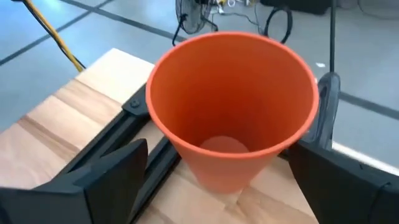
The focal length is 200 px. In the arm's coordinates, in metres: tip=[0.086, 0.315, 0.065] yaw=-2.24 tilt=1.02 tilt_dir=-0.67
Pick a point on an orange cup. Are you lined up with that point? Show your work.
Orange cup: at (233, 112)
Going straight down, the gripper lands at: (214, 189)
Gap right in the picture ≈ 0.014 m
Gap up in the picture ≈ 0.039 m
Picture right, in the arm's axes = (cos(yaw), sin(yaw)) = (cos(-2.24), sin(-2.24)) = (-0.620, -0.784)
Picture up, in the arm's axes = (-sin(yaw), cos(yaw)) = (0.784, -0.620)
Move = gap right × picture right + gap up × picture up = 0.014 × (-0.620, -0.784) + 0.039 × (0.784, -0.620) = (0.022, -0.035) m
New position = tip + move = (0.086, 0.315) + (0.022, -0.035) = (0.108, 0.280) m
Distance to move = √(0.022² + (-0.035)²) = 0.041 m
Lined up (within 0.02 m)? 0.041 ≥ 0.02, so no
